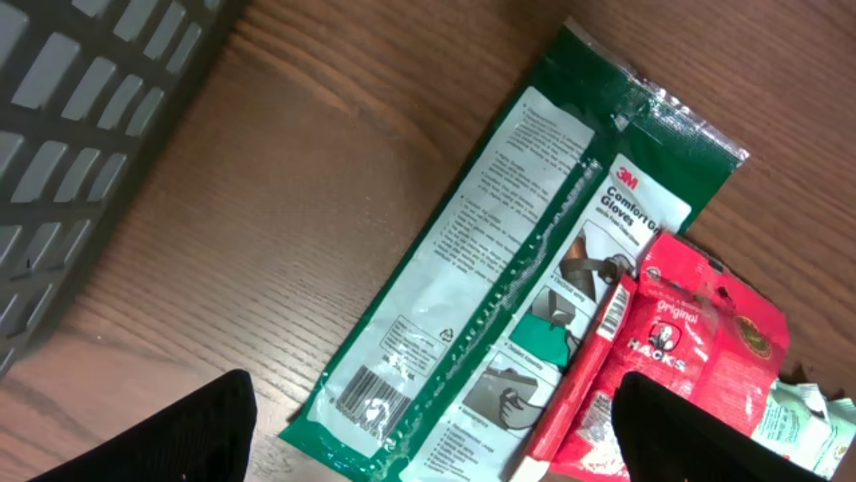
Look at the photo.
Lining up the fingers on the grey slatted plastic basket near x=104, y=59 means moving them 121 mm to the left and 63 mm up.
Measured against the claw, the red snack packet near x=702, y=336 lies right.
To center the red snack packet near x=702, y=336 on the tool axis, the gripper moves 157 mm to the right and 86 mm down.
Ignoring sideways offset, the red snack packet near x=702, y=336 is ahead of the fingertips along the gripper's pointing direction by 128 mm.
